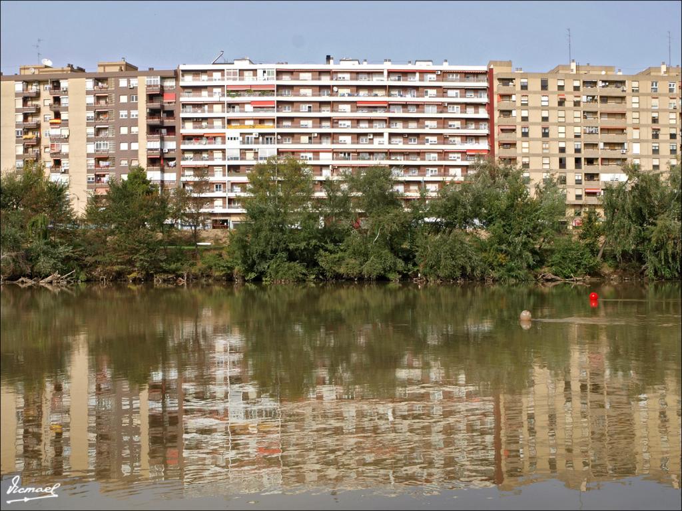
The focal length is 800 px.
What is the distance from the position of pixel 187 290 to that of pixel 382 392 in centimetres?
5037

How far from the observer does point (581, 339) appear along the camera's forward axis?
3238 centimetres

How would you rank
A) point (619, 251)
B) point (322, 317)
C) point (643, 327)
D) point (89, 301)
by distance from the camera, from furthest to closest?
point (619, 251), point (89, 301), point (322, 317), point (643, 327)

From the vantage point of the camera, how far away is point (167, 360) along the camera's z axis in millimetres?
28016

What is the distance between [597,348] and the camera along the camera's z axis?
97.0ft

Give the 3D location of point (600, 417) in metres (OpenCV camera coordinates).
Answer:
(6.04, 3.77, 18.55)

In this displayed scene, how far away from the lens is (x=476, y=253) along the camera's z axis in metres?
74.8

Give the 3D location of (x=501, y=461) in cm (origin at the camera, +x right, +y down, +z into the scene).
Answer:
(312, 402, 1553)

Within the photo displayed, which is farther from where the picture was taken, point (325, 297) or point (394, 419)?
point (325, 297)

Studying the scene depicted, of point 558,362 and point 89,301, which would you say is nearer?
point 558,362

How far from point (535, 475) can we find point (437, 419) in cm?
403

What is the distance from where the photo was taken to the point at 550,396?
69.4 feet

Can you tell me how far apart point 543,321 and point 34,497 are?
29920 millimetres

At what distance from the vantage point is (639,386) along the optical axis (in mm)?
21938

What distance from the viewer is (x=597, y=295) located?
53312mm

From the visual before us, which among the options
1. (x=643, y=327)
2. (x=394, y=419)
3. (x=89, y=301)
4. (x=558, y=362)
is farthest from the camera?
(x=89, y=301)

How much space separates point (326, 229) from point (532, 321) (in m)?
42.2

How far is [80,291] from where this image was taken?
67.7 meters

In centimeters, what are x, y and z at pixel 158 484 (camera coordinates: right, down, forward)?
(-332, 418, 1453)

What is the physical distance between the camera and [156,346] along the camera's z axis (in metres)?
32.2

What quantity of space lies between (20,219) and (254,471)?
68813 mm

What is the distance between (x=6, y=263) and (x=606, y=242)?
2268 inches

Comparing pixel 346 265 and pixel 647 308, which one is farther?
pixel 346 265
